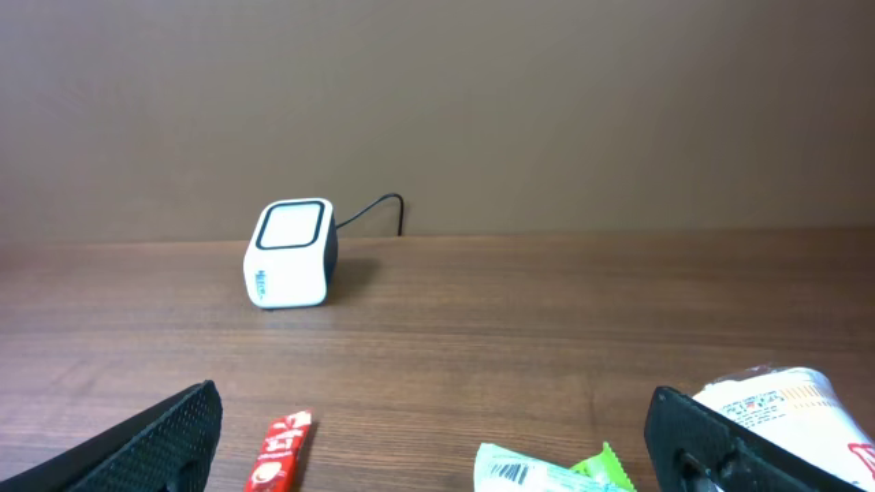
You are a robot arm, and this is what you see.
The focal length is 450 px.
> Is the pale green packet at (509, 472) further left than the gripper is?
No.
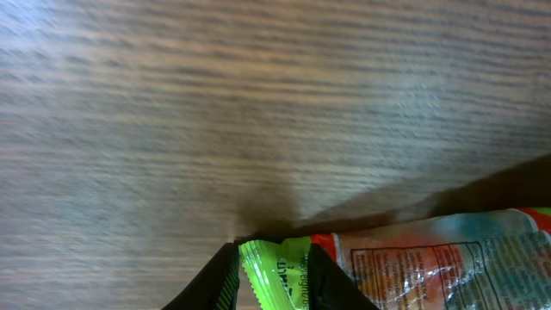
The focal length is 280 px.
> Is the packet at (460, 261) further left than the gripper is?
No.
